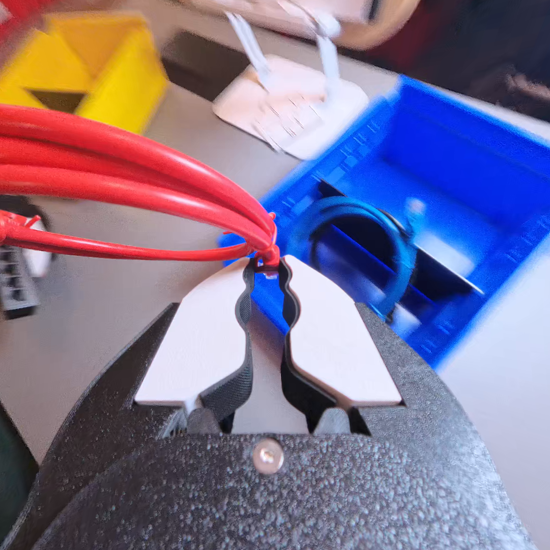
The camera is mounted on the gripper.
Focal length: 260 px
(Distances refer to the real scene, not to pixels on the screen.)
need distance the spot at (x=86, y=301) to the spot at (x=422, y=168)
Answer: Just about 50.8 cm.
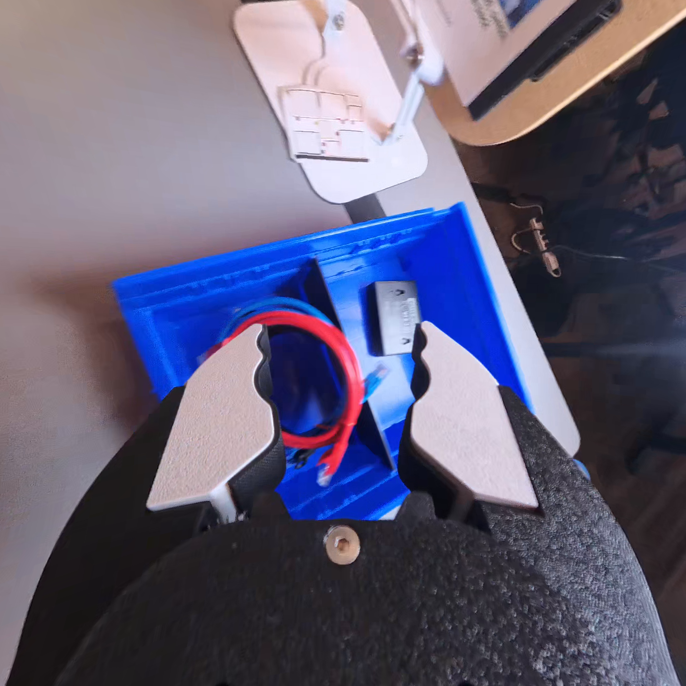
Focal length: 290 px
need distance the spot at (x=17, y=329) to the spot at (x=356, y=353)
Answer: Just about 29.3 cm.
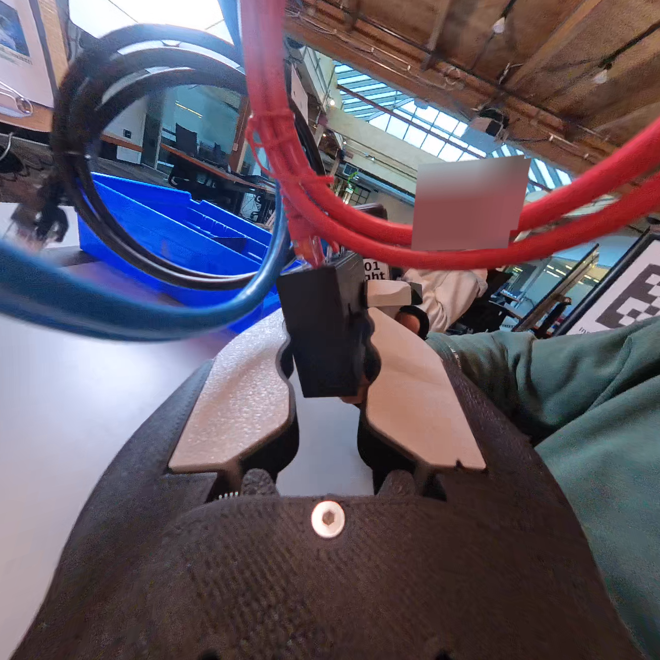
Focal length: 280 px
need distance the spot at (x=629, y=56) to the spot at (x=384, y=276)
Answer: Just about 472.6 cm.
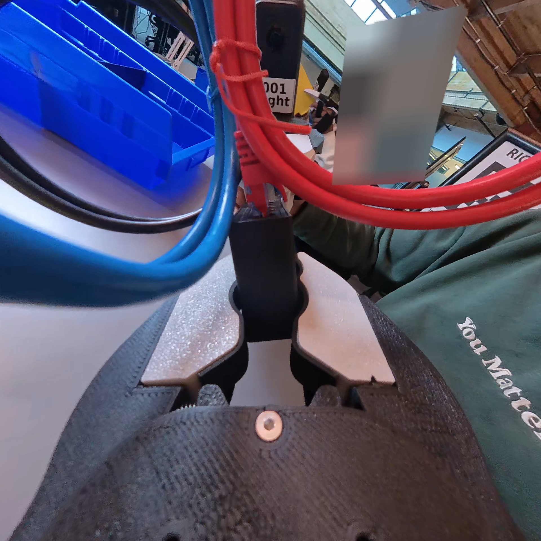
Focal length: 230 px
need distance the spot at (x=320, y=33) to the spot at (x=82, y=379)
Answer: Just about 678.4 cm.
